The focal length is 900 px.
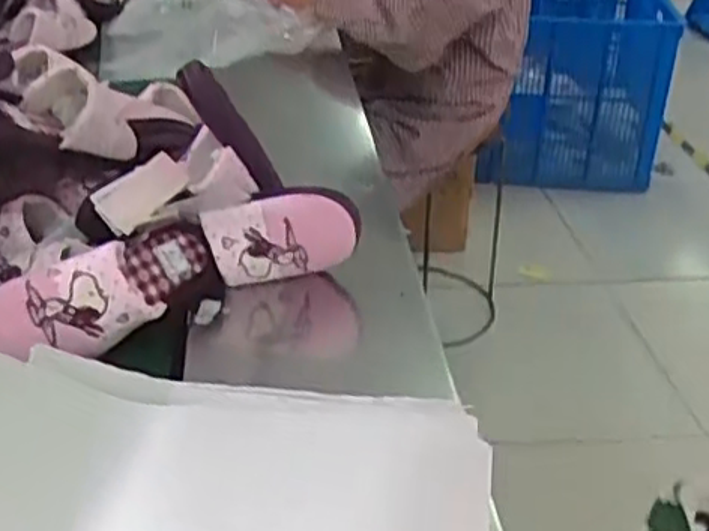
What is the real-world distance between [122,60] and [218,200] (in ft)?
2.600

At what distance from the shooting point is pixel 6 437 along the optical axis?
657 mm

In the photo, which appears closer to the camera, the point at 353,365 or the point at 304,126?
the point at 353,365

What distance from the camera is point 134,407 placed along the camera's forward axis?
0.697 m

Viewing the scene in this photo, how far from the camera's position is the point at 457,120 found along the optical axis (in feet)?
5.691

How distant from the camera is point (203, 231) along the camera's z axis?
2.963 ft

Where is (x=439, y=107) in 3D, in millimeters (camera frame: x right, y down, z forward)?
(157, -294, 1680)

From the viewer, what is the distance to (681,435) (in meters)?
1.669

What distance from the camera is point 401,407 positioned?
720 mm

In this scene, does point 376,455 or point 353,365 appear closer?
point 376,455

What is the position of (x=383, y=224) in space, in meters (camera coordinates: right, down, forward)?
(0.039, -0.055, 1.209)

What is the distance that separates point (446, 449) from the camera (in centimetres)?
67.0

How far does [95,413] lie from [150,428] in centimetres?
4.5

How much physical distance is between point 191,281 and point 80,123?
9.38 inches

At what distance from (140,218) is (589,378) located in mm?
1522

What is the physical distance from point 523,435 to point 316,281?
1.384m

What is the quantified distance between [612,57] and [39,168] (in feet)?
6.152

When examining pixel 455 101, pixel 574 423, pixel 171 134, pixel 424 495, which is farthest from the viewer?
pixel 574 423

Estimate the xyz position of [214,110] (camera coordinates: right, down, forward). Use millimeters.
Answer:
(-141, -156, 903)

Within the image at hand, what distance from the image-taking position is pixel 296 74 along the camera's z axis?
1.318 meters

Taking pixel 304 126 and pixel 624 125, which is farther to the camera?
pixel 624 125

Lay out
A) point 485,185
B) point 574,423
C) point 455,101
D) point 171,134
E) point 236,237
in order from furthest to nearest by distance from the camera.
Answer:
point 485,185, point 574,423, point 455,101, point 171,134, point 236,237

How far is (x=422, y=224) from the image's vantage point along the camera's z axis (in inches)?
83.13
